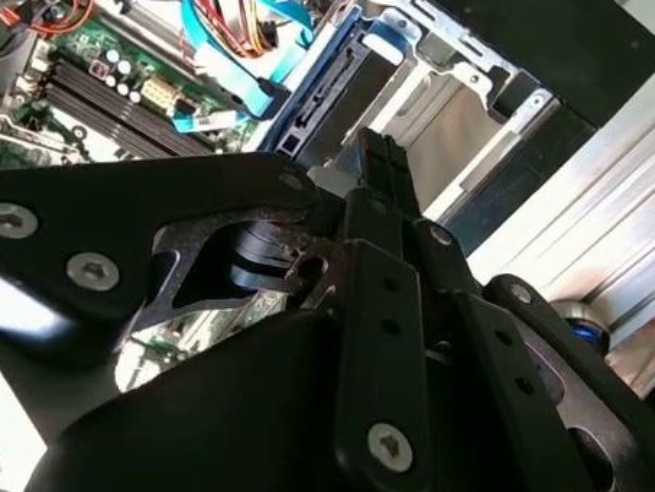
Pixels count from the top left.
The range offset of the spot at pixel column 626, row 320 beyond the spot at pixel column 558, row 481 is 40.8 cm.
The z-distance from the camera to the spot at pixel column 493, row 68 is 21.4 cm.
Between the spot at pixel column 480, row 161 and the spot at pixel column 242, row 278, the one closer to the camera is the spot at pixel column 242, row 278.
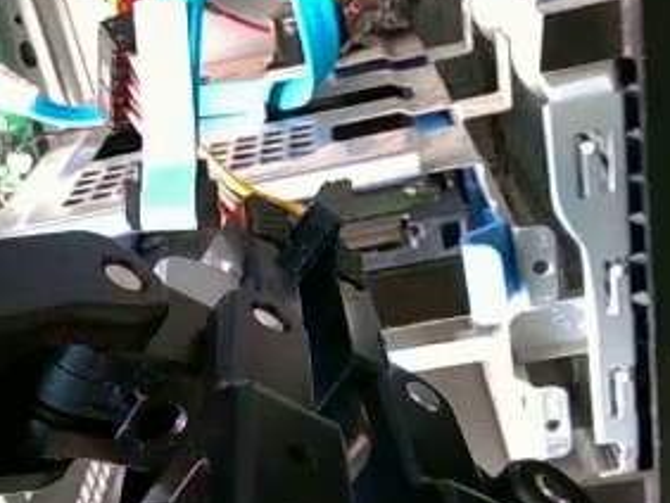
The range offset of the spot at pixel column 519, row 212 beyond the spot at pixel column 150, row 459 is 7.3 cm.
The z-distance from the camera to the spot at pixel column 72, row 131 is 27.3 cm.
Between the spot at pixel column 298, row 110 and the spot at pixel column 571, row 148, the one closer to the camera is the spot at pixel column 571, row 148.
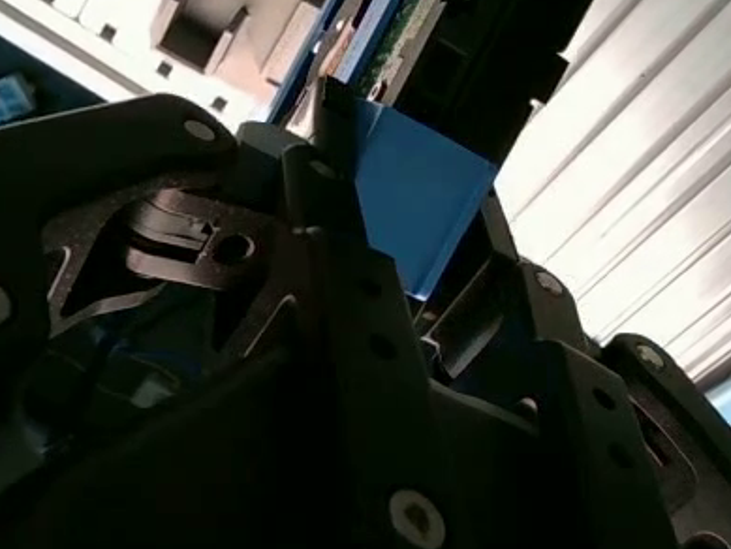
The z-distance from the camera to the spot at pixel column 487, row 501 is 8.3 cm.
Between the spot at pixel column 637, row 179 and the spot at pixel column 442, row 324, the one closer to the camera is the spot at pixel column 442, row 324.
